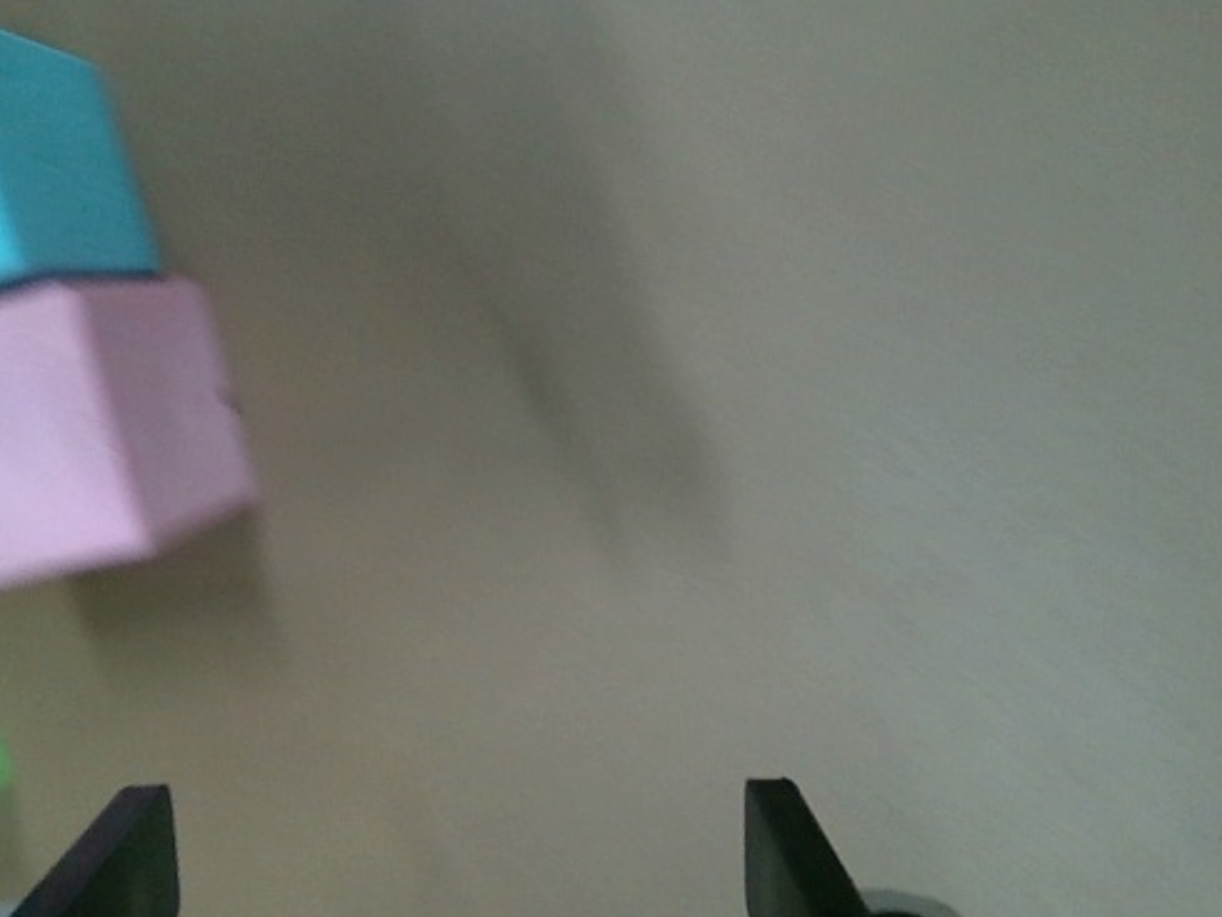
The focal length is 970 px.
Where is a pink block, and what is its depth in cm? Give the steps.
Position in the image: (56, 416)
Opposite edges: (20, 290), (97, 564)
Size in pixels = sqrt((97 - 20)^2 + (564 - 290)^2) = 285 px
Actual size: about 6.3 cm
Distance = focal length * actual size / size in pixels = 970 * 6.3 / 285 = 21.4 cm
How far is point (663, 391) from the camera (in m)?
0.25
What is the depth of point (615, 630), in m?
0.27
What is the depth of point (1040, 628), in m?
0.25
